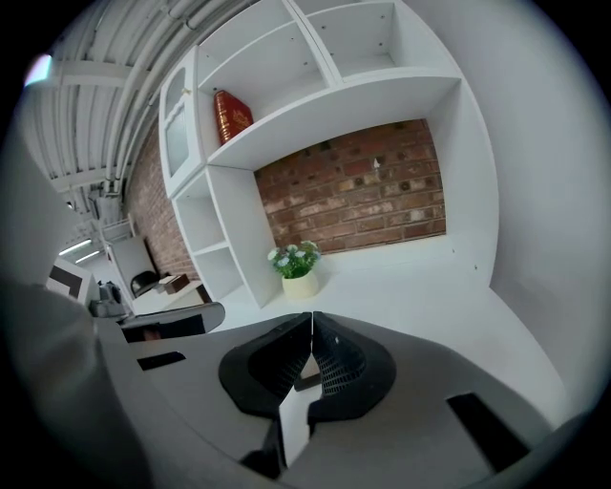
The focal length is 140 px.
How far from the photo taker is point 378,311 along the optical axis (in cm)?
31.9

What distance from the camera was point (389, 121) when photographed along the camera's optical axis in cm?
35.1

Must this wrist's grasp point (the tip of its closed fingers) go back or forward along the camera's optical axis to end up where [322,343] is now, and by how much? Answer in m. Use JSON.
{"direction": "back", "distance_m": 0.018}

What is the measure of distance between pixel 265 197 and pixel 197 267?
1.451ft

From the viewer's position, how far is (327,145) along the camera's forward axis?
19.65 inches

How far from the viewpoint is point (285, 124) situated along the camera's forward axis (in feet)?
0.95

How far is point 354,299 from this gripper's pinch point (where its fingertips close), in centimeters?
33.1

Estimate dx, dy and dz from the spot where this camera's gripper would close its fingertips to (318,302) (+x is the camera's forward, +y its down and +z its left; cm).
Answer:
(32.1, 12.5, -2.5)

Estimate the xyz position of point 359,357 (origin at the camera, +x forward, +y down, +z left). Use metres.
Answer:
(0.058, 0.055, -0.023)

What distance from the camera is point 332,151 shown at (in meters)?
0.50

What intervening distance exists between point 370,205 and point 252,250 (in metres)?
0.47

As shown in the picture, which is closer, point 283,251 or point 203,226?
point 283,251

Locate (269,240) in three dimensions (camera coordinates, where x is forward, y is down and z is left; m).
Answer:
(0.586, -0.019, 0.179)

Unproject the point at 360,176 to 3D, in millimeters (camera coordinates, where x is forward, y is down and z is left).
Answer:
(506, -263, -183)

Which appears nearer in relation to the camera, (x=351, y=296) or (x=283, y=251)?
(x=351, y=296)

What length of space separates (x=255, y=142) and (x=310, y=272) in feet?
1.41

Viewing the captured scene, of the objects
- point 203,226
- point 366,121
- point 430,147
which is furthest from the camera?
point 203,226

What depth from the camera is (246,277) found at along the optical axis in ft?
1.43

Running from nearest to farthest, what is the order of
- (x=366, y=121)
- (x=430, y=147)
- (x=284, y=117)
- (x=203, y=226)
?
1. (x=284, y=117)
2. (x=366, y=121)
3. (x=430, y=147)
4. (x=203, y=226)

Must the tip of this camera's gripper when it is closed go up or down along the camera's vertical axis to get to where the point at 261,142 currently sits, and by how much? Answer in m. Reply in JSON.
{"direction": "up", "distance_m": 0.341}

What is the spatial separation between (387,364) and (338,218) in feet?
1.86

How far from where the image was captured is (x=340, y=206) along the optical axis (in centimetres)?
56.8

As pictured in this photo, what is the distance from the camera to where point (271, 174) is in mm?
602

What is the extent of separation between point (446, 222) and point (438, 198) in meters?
0.10

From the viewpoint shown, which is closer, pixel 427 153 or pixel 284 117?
pixel 284 117

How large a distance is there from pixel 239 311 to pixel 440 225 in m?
0.85

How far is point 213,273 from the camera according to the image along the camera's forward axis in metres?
0.56
